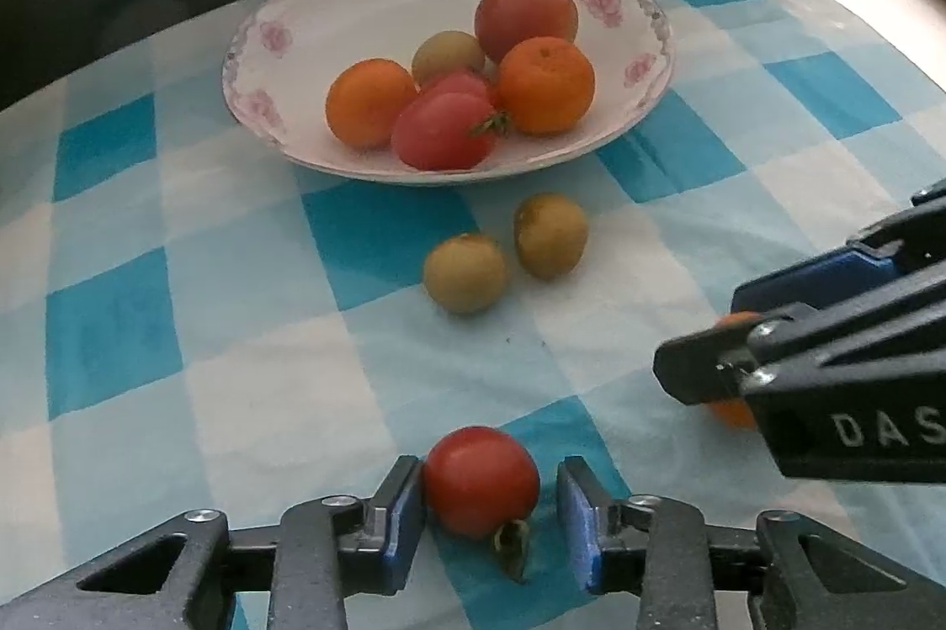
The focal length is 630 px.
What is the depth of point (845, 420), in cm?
8.4
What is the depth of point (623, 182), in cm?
23.0
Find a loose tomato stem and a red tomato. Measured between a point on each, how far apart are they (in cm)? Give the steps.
Loose tomato stem: at (512, 543), depth ~ 15.1 cm
Red tomato: at (481, 480), depth ~ 14.5 cm
Difference across the image ~ 2.0 cm
Depth difference = 15.1 - 14.5 = 0.6 cm
Total distance = sqrt(difference across the image**2 + depth difference**2) = sqrt(2.0**2 + 0.6**2) = 2.1 cm
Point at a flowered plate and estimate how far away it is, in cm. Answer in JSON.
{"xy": [296, 13], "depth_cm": 25.7}
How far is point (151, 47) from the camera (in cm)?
28.3
